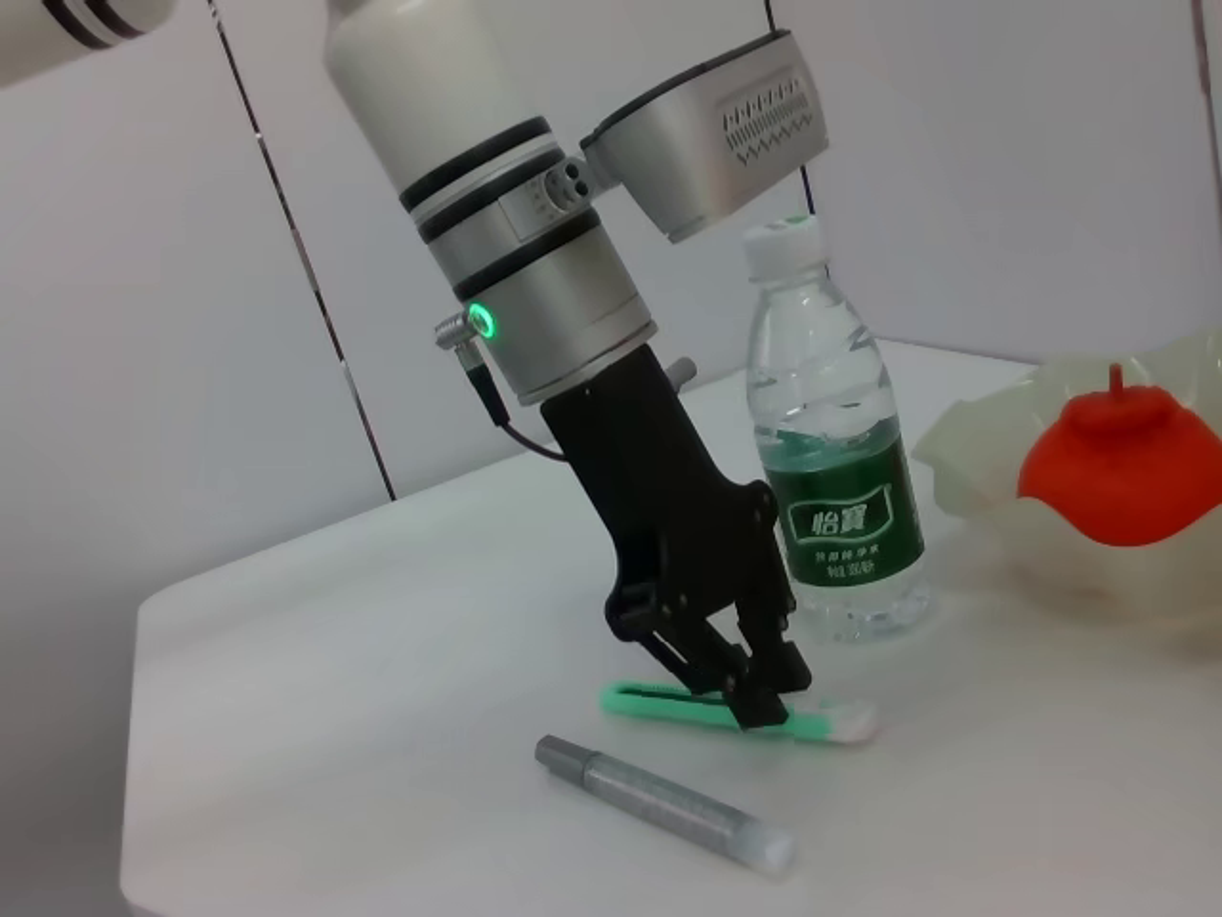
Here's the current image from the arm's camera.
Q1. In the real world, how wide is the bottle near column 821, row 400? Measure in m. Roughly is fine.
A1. Just about 0.06 m.

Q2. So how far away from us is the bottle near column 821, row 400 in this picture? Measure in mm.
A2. About 458 mm from the camera.

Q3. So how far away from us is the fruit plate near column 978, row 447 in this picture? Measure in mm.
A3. The fruit plate near column 978, row 447 sits about 549 mm away.

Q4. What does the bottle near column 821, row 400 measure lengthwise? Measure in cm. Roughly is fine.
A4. Around 18 cm long.

